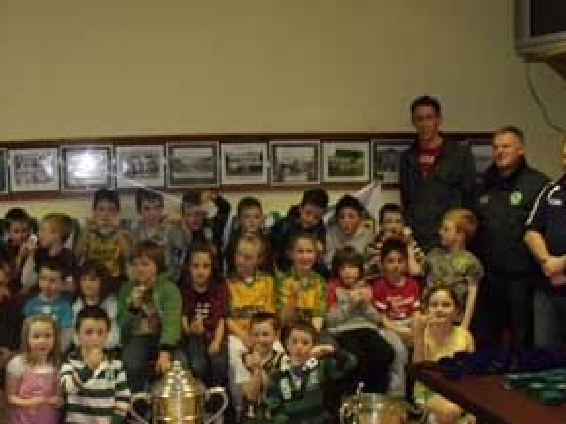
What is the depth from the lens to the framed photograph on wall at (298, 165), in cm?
540.2
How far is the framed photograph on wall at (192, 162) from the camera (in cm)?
532.4
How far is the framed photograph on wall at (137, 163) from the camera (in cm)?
527.7
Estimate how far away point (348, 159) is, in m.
5.43
